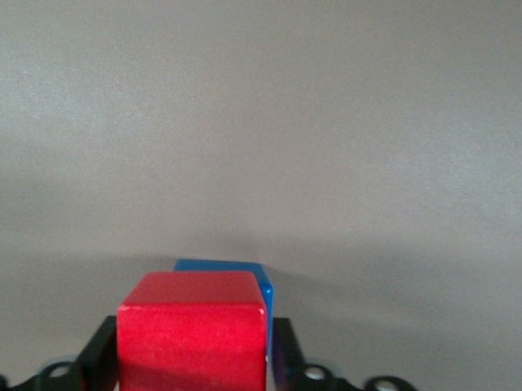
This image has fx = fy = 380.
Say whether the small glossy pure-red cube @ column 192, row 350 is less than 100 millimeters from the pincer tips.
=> yes
